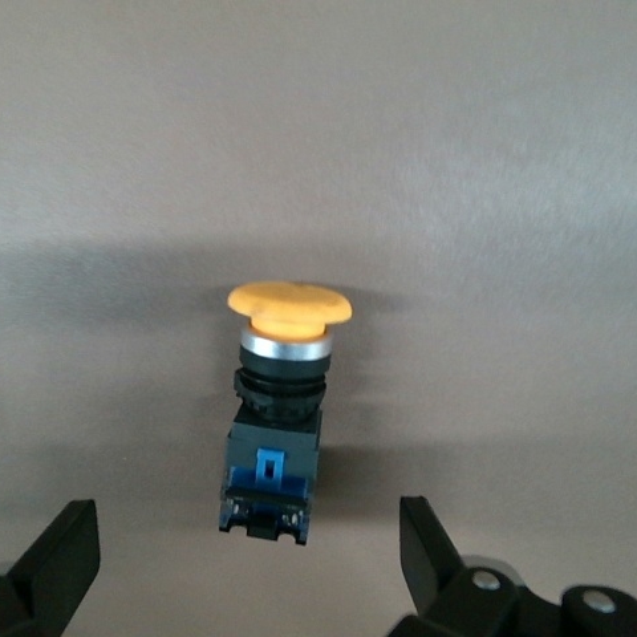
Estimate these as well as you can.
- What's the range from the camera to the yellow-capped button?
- 15.7cm
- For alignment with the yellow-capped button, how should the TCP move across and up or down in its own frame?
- right 1.3cm, then up 6.3cm
